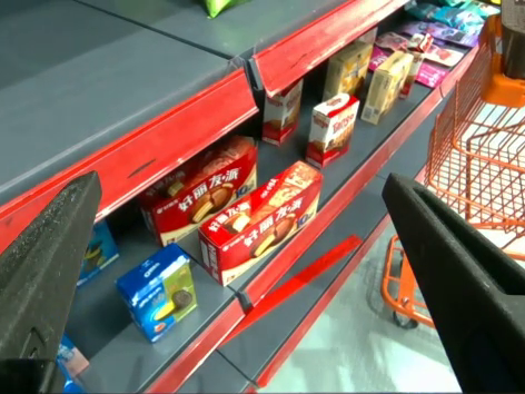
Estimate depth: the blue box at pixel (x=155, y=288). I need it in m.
0.496 m
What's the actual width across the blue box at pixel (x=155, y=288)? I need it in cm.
10.0 cm
